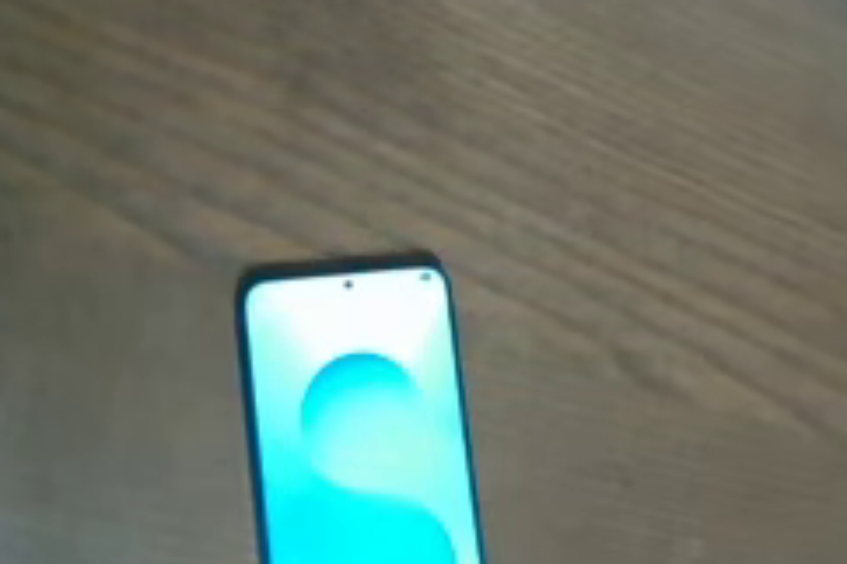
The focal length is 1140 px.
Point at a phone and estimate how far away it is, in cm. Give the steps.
Pixel: (358, 439)
Edge pixels: (259, 527), (479, 505)
Size in the image = √((479 − 259)² + (527 − 505)²) = 221 px
Physical size ≈ 7.5 cm
Distance = focal length × physical size / size in the image = 1140 × 7.5 / 221 = 38.7 cm
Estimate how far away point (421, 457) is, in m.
0.382
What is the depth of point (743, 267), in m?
0.473
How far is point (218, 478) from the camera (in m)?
0.358
